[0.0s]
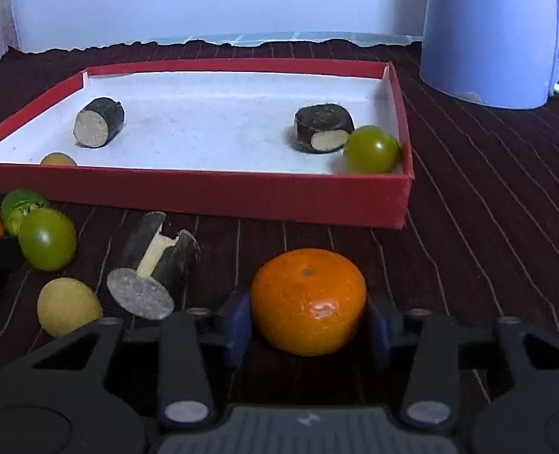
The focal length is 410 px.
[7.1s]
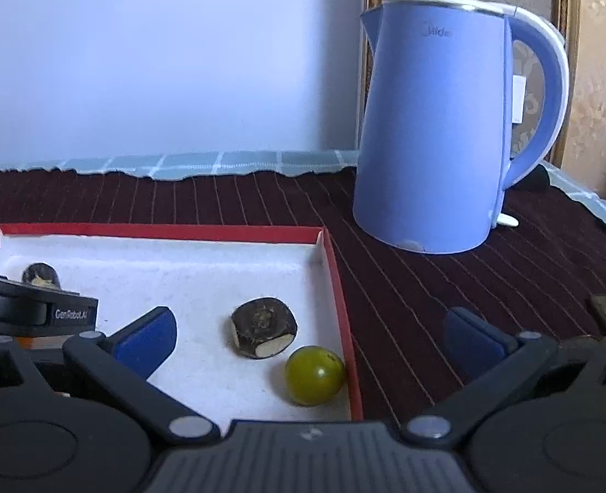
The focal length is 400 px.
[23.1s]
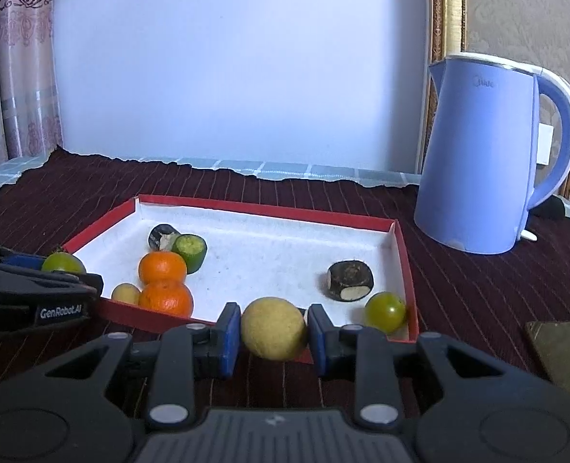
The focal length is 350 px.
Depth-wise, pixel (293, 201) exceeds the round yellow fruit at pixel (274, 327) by three hundred seventy-nine millimetres.
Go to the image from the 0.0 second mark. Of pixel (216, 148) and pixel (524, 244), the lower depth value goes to pixel (524, 244).
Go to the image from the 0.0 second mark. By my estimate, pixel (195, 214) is two hundred thirty-one millimetres from the camera.
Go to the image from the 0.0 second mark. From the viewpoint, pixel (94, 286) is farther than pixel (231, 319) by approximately eighty-seven millimetres.
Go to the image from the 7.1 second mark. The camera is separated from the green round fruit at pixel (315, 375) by two hundred six millimetres.
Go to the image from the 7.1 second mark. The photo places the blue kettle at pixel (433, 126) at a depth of three hundred twenty-four millimetres.
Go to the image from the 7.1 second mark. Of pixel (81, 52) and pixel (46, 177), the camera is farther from pixel (81, 52).
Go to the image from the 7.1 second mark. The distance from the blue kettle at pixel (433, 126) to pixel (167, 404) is three hundred eighteen millimetres.
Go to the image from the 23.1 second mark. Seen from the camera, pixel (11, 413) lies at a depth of forty-five millimetres.
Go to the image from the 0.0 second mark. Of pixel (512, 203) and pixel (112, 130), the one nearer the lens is pixel (512, 203).
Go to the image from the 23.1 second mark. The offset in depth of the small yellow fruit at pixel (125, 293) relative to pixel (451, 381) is two hundred one millimetres.
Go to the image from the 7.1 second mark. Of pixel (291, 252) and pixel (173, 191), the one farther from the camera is pixel (173, 191).
